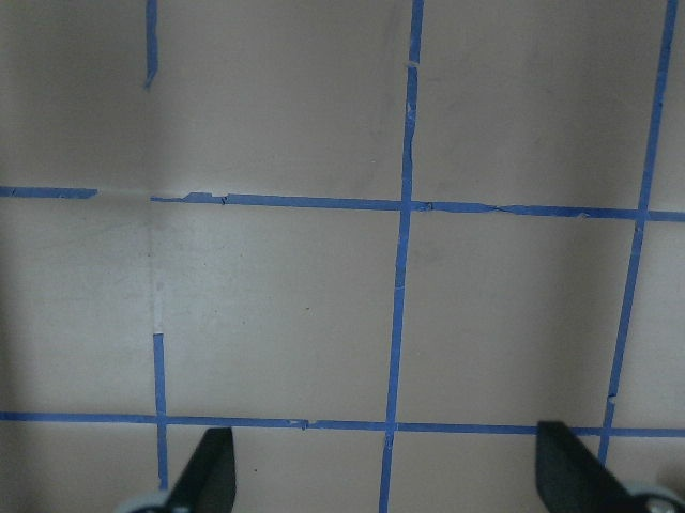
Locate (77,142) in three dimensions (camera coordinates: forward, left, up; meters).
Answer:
(0.473, 0.260, 0.106)

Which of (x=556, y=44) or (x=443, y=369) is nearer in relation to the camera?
(x=556, y=44)

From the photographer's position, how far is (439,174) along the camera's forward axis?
48.6 cm

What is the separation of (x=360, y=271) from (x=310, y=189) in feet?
0.318

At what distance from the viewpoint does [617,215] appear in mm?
498

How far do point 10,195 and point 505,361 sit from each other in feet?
1.736

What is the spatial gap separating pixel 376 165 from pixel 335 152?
4.1cm

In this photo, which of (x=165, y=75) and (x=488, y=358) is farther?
(x=488, y=358)

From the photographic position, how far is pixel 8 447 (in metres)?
0.534

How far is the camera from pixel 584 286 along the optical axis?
0.512 metres

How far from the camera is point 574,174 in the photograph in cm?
48.9

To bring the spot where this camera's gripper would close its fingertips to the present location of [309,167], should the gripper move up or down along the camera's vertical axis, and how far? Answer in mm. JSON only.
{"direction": "up", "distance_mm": 144}

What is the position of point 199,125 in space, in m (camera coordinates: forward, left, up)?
(0.472, 0.142, 0.122)

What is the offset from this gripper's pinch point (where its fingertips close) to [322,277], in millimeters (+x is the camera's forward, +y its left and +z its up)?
(345, 37, 35)

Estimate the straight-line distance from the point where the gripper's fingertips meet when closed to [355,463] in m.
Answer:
0.424

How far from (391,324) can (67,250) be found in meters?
0.334

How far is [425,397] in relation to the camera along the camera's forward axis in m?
0.533

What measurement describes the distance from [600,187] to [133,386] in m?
0.523

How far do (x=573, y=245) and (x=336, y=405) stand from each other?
0.977 feet

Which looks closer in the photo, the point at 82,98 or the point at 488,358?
the point at 82,98

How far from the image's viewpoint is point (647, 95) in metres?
0.475

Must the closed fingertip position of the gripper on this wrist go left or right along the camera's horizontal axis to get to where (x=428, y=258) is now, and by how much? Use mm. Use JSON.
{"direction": "right", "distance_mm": 70}

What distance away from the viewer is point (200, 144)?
1.561 feet

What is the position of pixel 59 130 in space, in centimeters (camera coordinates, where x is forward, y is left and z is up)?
(47.1, 27.6, 11.7)

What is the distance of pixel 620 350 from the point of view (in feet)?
1.727
